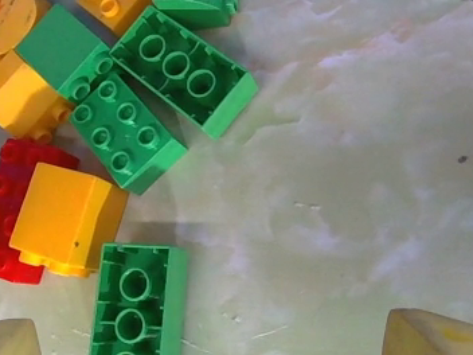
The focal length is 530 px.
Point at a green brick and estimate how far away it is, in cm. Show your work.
Location: (133, 328)
Edge pixels: (94, 323), (181, 334)
Apparent span = √((181 - 94)² + (334 - 323)²) = 88 px
Real span ≈ 3.6 cm
Distance from the camera = focal length × real span / apparent span = 530 × 3.6 / 88 = 21.7 cm
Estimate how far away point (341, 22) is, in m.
0.239
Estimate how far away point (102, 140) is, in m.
0.237
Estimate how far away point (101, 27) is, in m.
0.278
